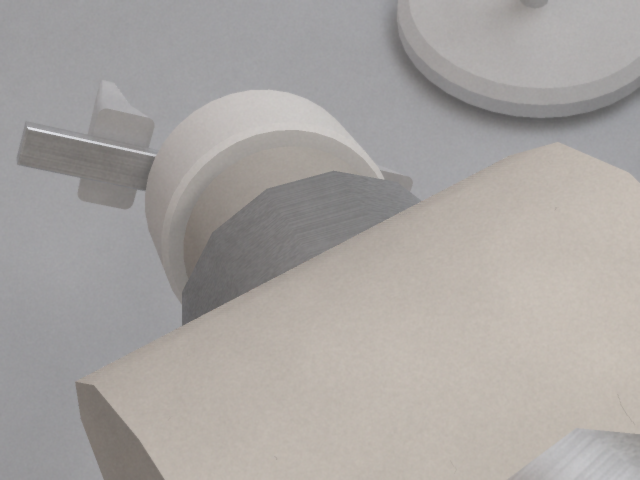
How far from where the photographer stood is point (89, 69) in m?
0.622

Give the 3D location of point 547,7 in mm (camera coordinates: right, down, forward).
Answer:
(102, -104, 614)

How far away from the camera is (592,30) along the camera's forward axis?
1.983ft

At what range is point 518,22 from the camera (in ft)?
1.997

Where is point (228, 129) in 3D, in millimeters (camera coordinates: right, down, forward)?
(-23, -28, 348)

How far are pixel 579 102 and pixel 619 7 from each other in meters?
0.058

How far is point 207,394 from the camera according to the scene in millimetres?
214

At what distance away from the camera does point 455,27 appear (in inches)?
23.93

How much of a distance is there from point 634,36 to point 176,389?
16.99 inches

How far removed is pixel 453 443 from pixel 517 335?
2.1cm

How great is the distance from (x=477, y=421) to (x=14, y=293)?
0.363 metres

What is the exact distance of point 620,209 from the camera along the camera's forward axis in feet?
0.769

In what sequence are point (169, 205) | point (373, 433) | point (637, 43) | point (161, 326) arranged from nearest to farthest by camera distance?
point (373, 433) → point (169, 205) → point (161, 326) → point (637, 43)

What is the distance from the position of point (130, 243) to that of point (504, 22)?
194 millimetres

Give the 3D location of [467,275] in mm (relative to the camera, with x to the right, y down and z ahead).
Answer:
(24, 6, 226)

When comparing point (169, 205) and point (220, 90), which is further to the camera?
point (220, 90)

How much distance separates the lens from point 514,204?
24.0cm

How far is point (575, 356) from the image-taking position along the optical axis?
218 millimetres

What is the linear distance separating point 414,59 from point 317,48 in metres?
0.047

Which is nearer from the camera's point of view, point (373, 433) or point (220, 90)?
point (373, 433)

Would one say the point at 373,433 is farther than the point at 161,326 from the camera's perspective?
No

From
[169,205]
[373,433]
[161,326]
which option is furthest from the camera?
[161,326]

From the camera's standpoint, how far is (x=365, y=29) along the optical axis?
0.634 meters
